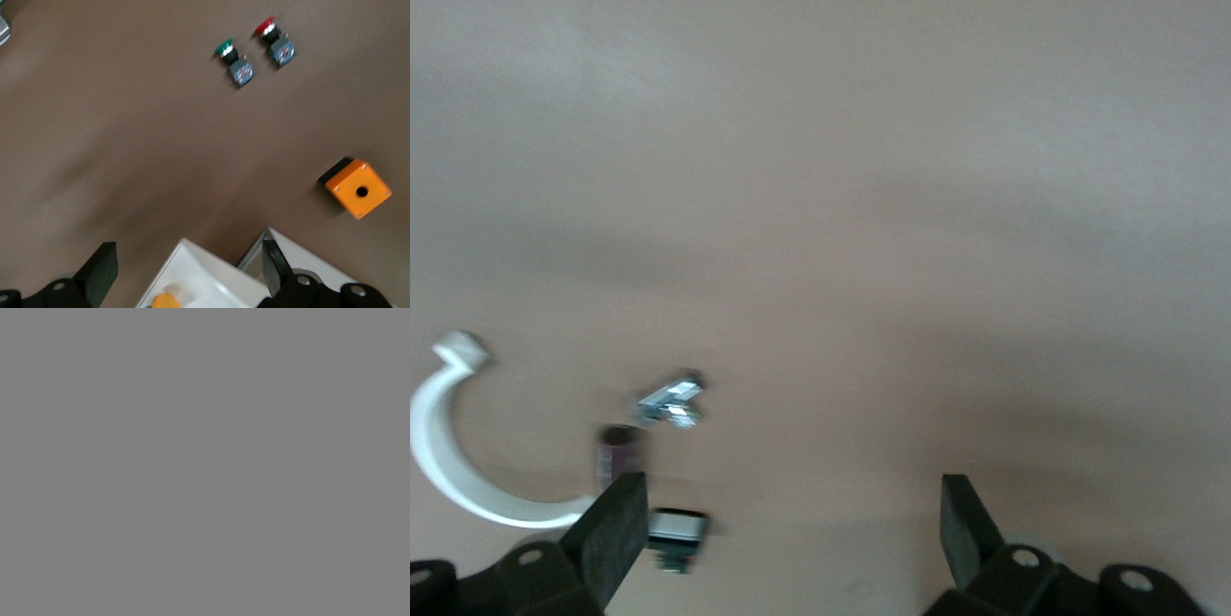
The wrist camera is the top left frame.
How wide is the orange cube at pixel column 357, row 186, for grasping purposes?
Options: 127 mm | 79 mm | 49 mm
79 mm
